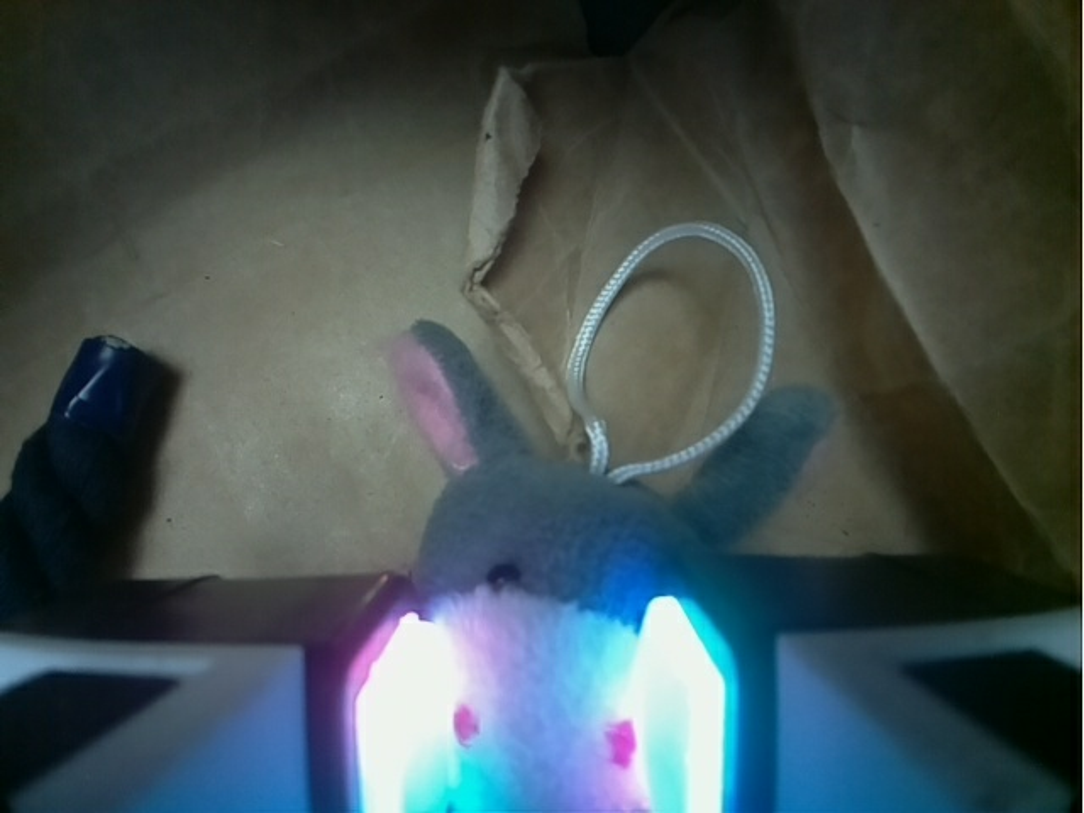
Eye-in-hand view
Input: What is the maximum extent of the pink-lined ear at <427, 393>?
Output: 2.5 cm.
